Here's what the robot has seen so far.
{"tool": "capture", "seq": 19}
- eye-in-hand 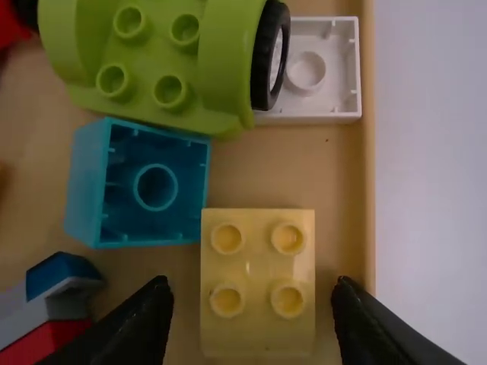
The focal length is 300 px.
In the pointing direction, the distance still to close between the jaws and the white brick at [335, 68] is 3 cm.
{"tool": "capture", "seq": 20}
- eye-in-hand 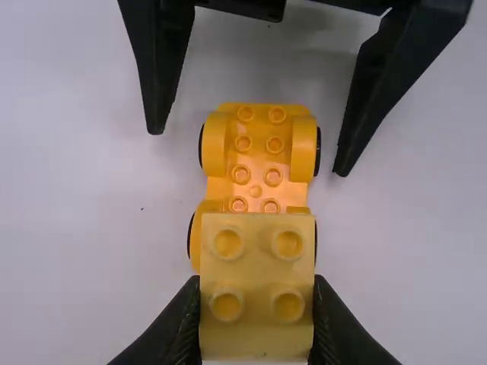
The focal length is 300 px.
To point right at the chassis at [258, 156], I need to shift 0 cm to the right and 2 cm up.
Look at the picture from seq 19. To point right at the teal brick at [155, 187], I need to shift 3 cm to the left and 3 cm up.
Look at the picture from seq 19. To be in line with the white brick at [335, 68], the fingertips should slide 3 cm to the right.
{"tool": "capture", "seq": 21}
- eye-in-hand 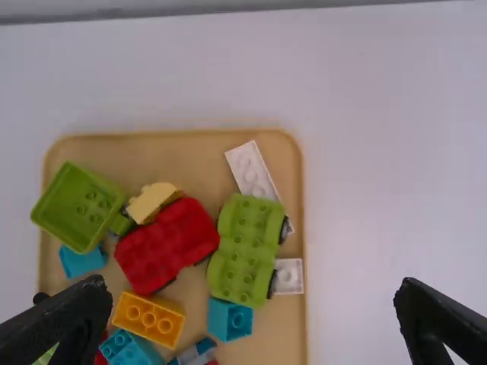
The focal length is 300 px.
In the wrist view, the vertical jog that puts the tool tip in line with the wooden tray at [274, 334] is 18 cm down.
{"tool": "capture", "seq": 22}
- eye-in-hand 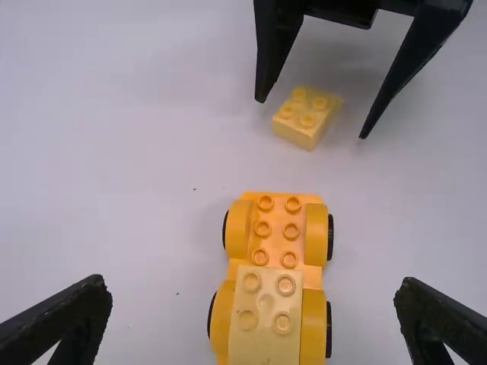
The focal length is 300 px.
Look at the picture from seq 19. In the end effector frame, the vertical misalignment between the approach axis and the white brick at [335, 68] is 6 cm up.
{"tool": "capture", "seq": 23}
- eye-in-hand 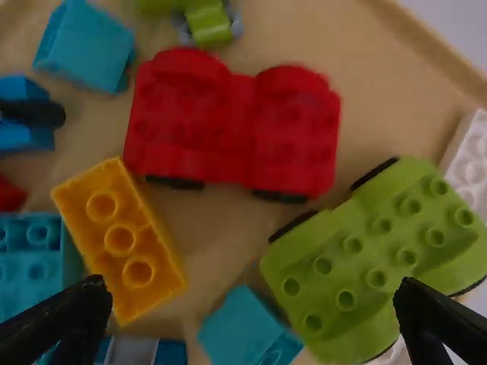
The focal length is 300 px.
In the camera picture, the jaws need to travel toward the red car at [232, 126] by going up.
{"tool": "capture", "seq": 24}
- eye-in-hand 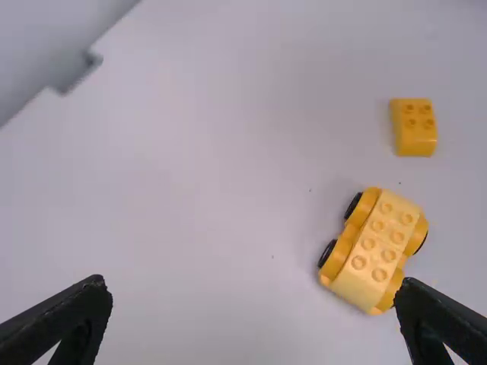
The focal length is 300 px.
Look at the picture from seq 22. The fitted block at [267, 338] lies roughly 5 cm from the fingertips.
